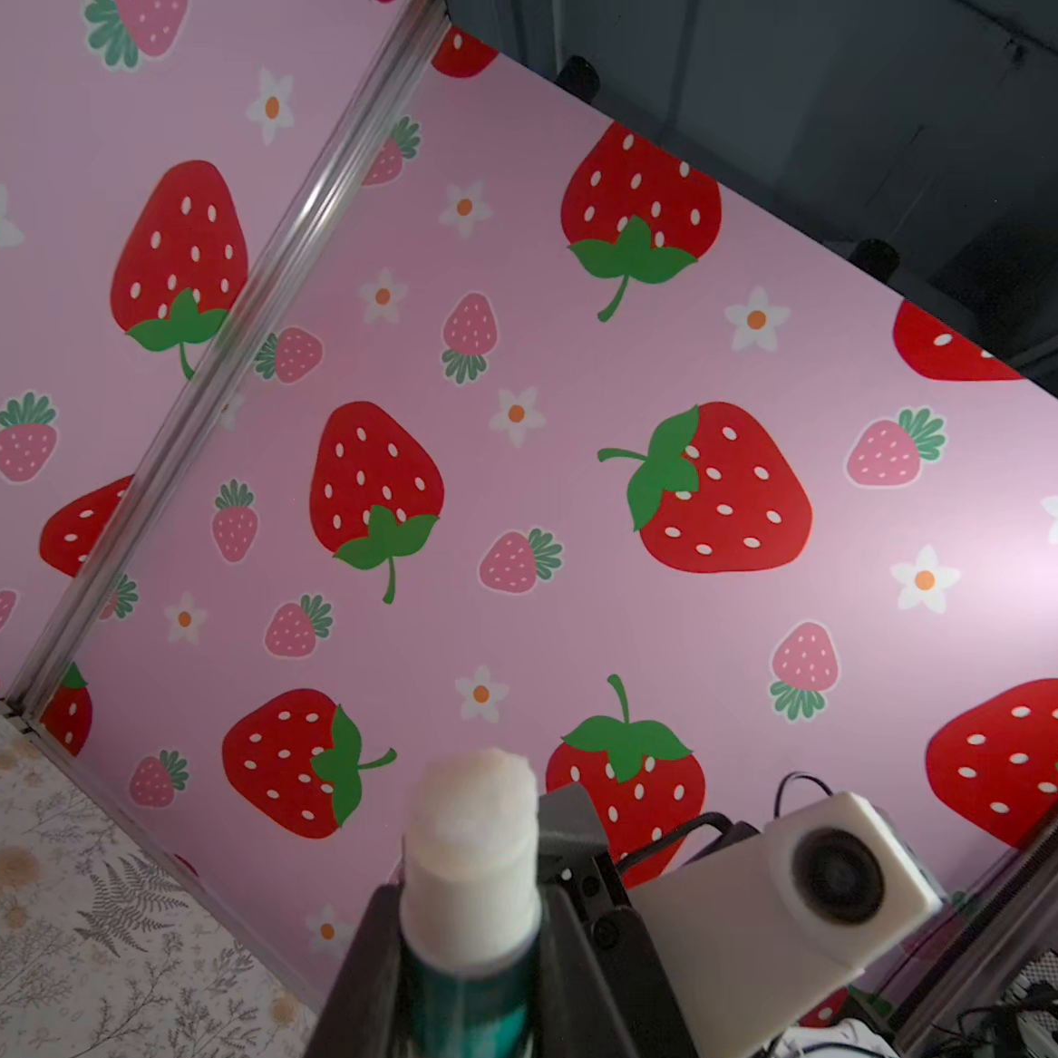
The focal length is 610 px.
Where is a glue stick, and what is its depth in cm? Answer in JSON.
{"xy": [472, 907], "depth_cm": 6.7}
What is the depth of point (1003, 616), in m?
0.579
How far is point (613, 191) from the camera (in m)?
0.650
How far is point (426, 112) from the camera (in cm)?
69.2
